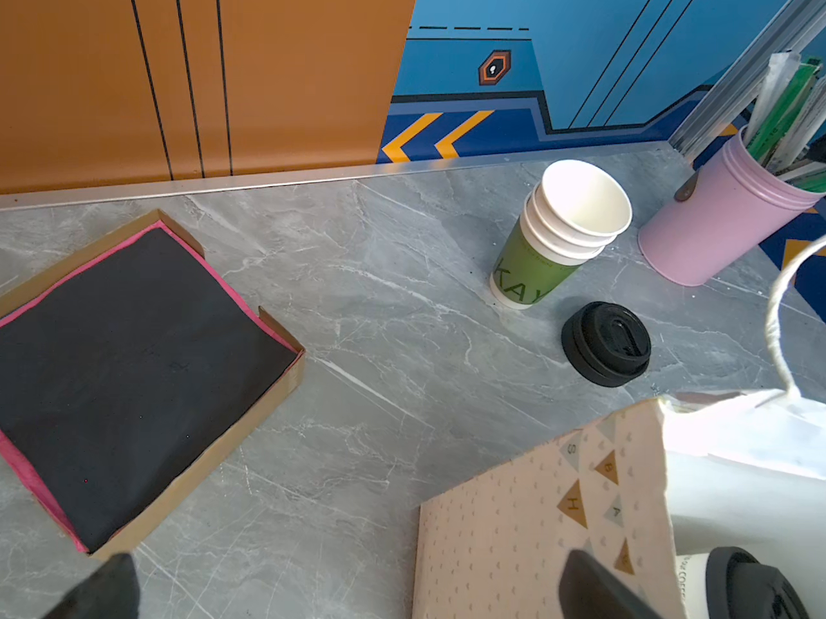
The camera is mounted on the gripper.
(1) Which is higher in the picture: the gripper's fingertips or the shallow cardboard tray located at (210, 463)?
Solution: In the picture, the shallow cardboard tray located at (210, 463) appears higher than the gripper's fingertips.
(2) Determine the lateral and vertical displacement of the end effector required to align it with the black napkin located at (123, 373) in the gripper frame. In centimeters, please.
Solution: In the gripper's own frame, pointing the fingers straight at the black napkin located at (123, 373) calls for a shift of 18.8 cm to the left and 10.2 cm down.
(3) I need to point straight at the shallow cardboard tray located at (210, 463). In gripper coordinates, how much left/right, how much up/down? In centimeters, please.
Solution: The gripper should go 11.5 cm to the left and 15.9 cm down.
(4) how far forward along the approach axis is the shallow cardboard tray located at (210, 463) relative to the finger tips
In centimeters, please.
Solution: I'd say 20.3 cm.
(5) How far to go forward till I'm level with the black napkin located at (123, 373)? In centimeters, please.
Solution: Approximately 24.0 cm.
